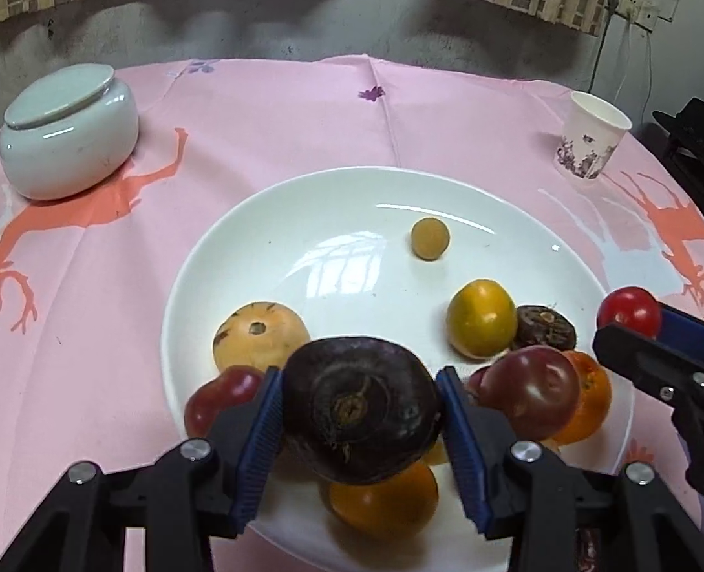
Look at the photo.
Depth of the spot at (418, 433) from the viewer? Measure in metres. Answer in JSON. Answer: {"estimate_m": 0.101}
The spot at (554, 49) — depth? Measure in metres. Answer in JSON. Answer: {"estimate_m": 0.854}
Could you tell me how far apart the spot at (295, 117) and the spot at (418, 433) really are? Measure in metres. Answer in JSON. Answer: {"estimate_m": 0.336}
